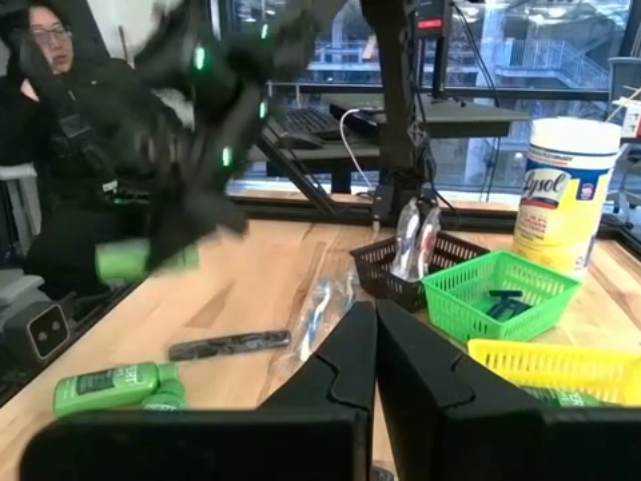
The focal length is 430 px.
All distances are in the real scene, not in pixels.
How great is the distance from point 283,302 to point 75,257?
1.05 meters

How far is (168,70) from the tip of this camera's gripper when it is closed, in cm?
32.5

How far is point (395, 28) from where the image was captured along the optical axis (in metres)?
0.58

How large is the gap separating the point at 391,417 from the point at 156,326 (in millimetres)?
480

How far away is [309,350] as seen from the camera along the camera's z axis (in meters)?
0.46

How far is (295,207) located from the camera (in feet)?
2.80

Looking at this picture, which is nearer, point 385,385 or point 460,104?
point 385,385

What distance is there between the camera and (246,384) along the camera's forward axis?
1.383 feet

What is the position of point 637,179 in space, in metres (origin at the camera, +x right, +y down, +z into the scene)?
(2.450, -0.470, 3.213)

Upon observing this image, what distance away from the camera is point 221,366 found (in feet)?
1.46

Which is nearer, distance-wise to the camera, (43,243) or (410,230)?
(410,230)

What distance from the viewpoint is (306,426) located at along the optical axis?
0.112 ft

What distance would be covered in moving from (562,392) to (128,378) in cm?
38.5

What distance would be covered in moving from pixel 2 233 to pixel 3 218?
9.2 centimetres

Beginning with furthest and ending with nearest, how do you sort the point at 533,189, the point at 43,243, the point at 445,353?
1. the point at 43,243
2. the point at 533,189
3. the point at 445,353

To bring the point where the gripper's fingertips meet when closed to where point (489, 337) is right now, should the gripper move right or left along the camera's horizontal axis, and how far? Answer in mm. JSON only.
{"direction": "right", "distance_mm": 156}

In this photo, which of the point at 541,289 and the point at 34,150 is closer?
the point at 541,289

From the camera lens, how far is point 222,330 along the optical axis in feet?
1.65

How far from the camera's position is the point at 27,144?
59.70 inches

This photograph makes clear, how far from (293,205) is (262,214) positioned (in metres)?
0.07

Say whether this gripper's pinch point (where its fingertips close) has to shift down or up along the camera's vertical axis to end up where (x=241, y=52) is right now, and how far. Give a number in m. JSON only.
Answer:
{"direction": "up", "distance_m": 0.189}

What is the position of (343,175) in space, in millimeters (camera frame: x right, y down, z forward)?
(62, -168, 1123)

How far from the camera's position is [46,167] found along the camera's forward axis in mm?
1603

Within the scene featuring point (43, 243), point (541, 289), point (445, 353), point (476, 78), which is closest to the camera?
point (445, 353)

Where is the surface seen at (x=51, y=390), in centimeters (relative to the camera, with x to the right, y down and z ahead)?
(-25.2, 14.1, 41.4)

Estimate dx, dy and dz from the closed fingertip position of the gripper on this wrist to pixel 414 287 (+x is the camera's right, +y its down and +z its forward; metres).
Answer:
(0.096, 0.037, 0.399)

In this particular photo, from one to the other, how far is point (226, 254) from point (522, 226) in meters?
0.45
